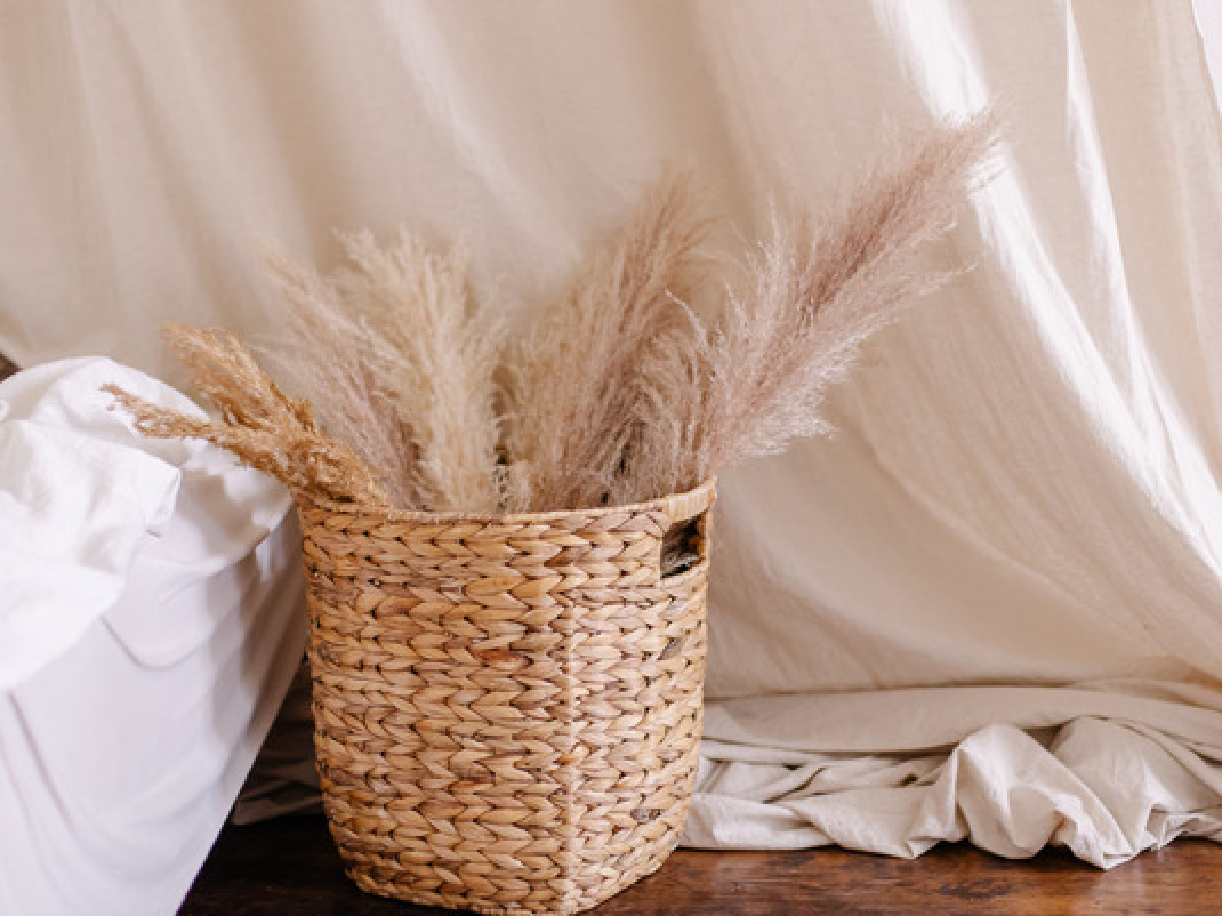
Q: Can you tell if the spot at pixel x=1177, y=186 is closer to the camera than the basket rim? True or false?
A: false
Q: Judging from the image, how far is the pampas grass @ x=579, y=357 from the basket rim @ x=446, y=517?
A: That's roughly 0.24 metres.
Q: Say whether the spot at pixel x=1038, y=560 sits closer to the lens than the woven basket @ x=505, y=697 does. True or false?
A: false
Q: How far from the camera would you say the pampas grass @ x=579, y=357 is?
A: About 1.78 metres.
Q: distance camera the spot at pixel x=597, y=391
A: It's about 1.77 metres away.
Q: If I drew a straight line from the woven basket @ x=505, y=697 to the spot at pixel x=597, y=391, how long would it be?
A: Around 0.30 metres, point to point.
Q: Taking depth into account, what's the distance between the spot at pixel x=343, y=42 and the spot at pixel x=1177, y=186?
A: I'd say 0.85 metres.
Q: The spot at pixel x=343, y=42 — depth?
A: 1.95 metres from the camera.
